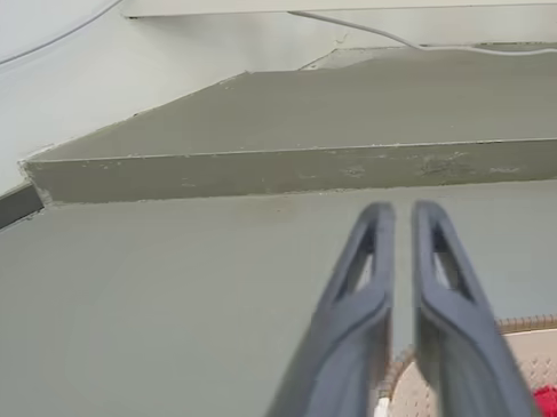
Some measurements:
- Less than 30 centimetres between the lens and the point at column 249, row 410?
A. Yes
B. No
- B.
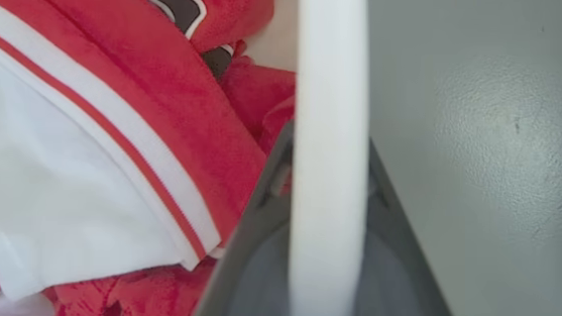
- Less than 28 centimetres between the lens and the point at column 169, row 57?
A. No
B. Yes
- B.
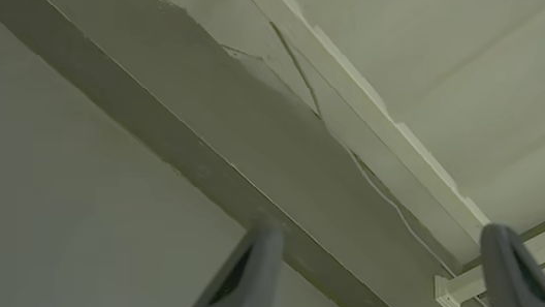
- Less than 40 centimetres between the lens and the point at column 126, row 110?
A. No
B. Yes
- A.
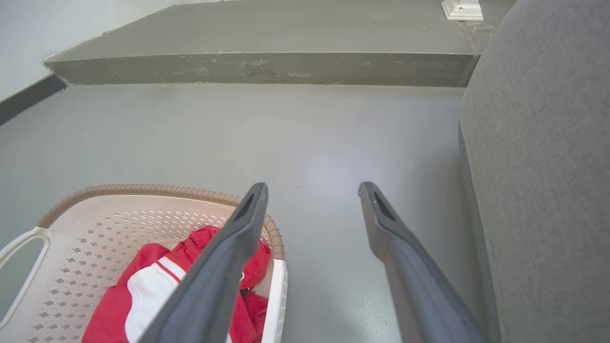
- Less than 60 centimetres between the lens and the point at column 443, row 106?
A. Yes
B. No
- A.
